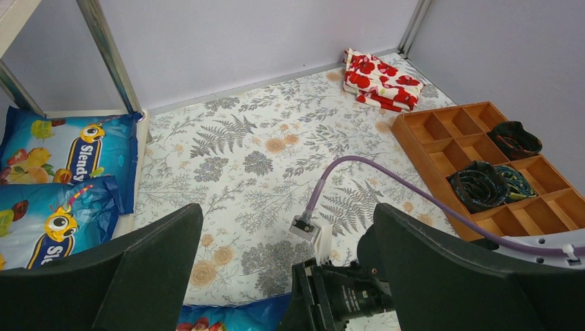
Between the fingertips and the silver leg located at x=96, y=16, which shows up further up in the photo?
the silver leg located at x=96, y=16
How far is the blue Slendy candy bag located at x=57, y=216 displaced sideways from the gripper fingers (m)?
left 0.293
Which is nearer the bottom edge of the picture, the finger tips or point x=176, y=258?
point x=176, y=258
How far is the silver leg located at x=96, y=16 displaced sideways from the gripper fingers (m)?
left 0.260
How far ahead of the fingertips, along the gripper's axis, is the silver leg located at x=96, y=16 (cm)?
32.2
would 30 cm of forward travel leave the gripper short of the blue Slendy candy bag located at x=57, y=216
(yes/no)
no
